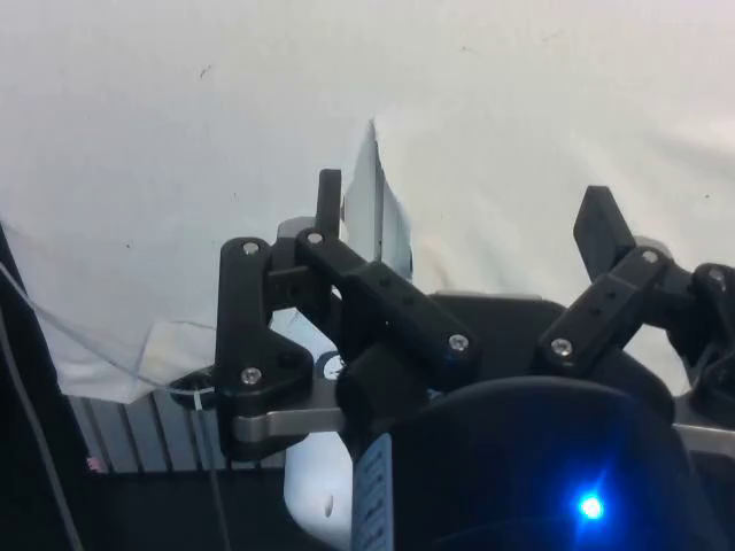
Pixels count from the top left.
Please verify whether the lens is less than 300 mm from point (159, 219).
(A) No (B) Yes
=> (A)
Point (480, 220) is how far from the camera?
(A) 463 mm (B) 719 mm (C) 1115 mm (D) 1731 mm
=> (B)
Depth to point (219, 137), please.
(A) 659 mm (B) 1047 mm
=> (A)
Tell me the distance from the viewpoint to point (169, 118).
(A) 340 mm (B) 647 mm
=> (B)
